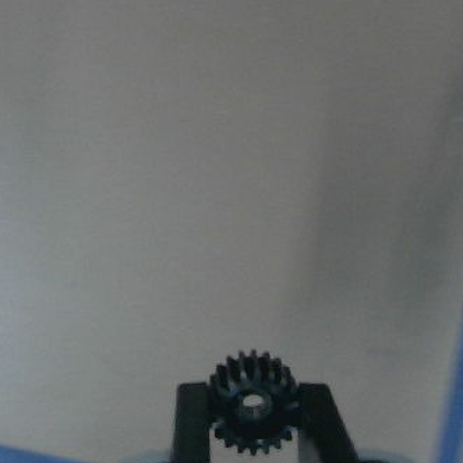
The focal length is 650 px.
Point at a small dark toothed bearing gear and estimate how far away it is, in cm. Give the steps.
Pixel: (253, 389)
Opposite edges: (249, 355), (259, 449)
Apparent size = √((259 - 249)² + (449 - 355)²) = 95 px
True size ≈ 2.3 cm
Depth = focal length × true size / apparent size = 650 × 2.3 / 95 = 15.7 cm
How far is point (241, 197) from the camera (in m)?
0.231
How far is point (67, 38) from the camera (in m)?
0.224
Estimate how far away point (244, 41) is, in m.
0.226
